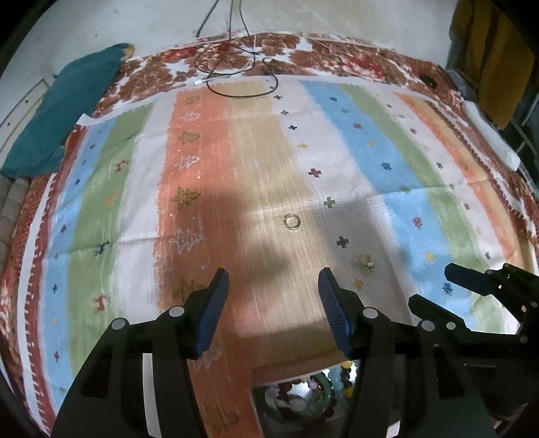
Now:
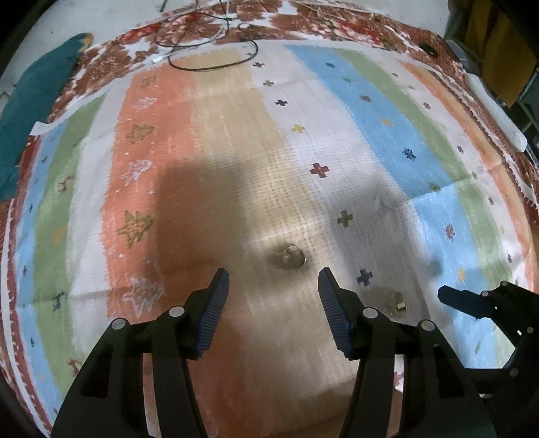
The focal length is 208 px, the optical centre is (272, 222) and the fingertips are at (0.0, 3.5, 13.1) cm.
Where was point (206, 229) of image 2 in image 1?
[236, 202]
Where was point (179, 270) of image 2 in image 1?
[216, 225]
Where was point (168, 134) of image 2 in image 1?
[211, 141]
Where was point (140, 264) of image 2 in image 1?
[186, 221]
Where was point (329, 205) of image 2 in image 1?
[319, 193]
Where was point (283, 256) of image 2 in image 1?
[286, 221]
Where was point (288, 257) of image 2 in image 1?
[289, 222]
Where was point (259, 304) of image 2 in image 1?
[267, 249]
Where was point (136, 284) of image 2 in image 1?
[181, 233]
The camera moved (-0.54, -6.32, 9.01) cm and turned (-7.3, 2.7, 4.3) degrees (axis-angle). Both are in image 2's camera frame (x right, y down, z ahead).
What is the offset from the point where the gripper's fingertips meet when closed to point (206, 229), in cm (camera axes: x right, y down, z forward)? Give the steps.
Same point in image 1: (236, 202)
Lens distortion: small
Without the rotation = (236, 202) rotated by (7.3, -2.7, -4.3) degrees = (223, 178)
Shift in y = 178 - 229 = -51 px
Pixels from centre = 178 - 222 = -44 px
Depth = (focal length × move down - pixels from centre × move ahead) / shift = (208 × (-6.32) - (-44) × 9.01) / (-51) = (-1314.56 - (-396.44)) / (-51) = -918.12 / (-51) = 18.0 cm
Right of the camera ≈ -6.0 cm
Down from the camera ≈ 0.7 cm
Offset = (right, down, depth) - fingertips = (-6.0, 0.7, 18.0) - (0.0, 3.5, 13.1) = (-6.0, -2.8, 4.9) cm
If I closed now, would that point be between the fingertips? no
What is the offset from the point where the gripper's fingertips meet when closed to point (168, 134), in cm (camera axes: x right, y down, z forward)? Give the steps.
Same point in image 1: (211, 141)
Lens distortion: too large to triangulate
Depth ≈ 21.0 cm
Right of the camera ≈ -12.5 cm
Down from the camera ≈ -10.6 cm
Offset = (right, down, depth) - fingertips = (-12.5, -10.6, 21.0) - (0.0, 3.5, 13.1) = (-12.5, -14.1, 7.9) cm
If I closed now, would that point be between the fingertips? no
